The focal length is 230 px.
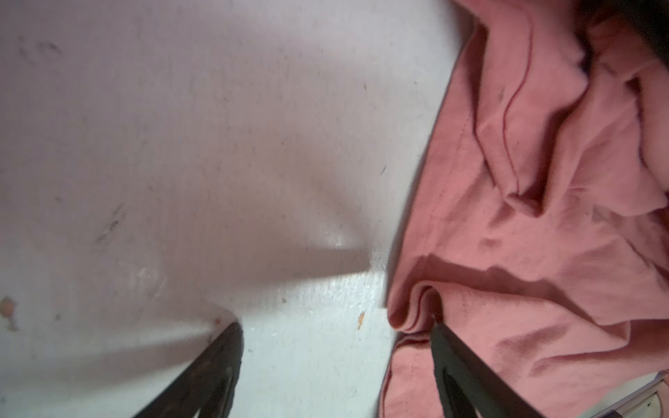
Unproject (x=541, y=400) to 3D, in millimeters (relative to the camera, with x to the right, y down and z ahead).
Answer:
(193, 172, 220)

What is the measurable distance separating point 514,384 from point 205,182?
0.248 m

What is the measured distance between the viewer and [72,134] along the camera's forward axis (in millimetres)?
63

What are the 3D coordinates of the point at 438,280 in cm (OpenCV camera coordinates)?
(5.6, 3.8, 12.8)

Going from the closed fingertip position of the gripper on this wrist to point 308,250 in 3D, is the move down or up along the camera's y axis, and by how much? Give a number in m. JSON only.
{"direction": "up", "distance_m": 0.033}

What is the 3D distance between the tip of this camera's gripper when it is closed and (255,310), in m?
0.034

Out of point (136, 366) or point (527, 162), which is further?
point (527, 162)

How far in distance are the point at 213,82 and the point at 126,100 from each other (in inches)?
0.92

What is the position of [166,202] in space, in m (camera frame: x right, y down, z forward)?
(-0.055, -0.001, 0.075)

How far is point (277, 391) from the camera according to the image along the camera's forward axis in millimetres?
113

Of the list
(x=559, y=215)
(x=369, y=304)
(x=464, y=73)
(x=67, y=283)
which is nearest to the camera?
(x=67, y=283)

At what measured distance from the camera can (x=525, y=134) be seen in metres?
0.112

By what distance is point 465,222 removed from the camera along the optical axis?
0.392 ft

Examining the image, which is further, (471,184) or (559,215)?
(559,215)

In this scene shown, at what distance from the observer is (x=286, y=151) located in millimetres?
85

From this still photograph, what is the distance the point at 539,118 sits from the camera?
111 mm

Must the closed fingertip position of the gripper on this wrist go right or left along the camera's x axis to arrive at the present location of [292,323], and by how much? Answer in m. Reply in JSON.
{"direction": "left", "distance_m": 0.019}

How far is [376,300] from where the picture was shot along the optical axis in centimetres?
12.0

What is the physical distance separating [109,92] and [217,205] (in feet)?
0.130

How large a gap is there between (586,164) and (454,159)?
0.084m

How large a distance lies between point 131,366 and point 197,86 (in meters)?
0.095

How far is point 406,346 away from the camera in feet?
0.438

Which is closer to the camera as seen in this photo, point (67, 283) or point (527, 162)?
point (67, 283)

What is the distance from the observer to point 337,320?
11.5cm

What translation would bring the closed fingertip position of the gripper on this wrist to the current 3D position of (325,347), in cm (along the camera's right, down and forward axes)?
(-0.5, 1.5, 2.3)

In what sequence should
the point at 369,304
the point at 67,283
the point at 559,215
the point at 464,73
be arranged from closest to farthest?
the point at 67,283 < the point at 464,73 < the point at 369,304 < the point at 559,215

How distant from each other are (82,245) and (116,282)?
14 mm
